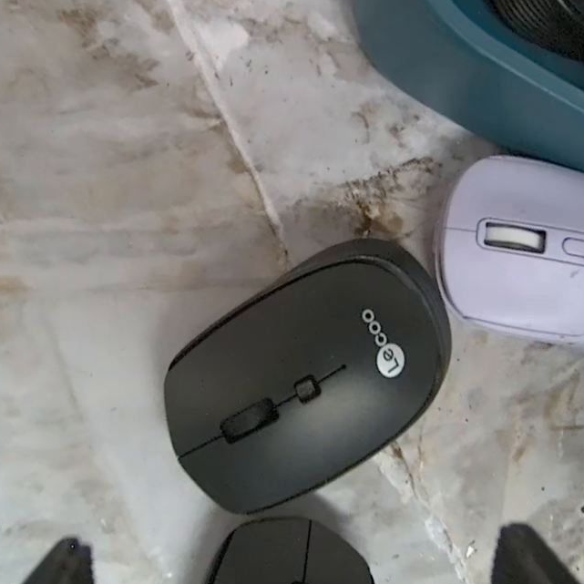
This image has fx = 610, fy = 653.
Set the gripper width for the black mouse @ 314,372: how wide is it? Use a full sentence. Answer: A grasp on the black mouse @ 314,372 requires a jaw opening of about 5.7 centimetres.
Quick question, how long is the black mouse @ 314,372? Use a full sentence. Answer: The estimate for the length of the black mouse @ 314,372 is 9.4 centimetres.
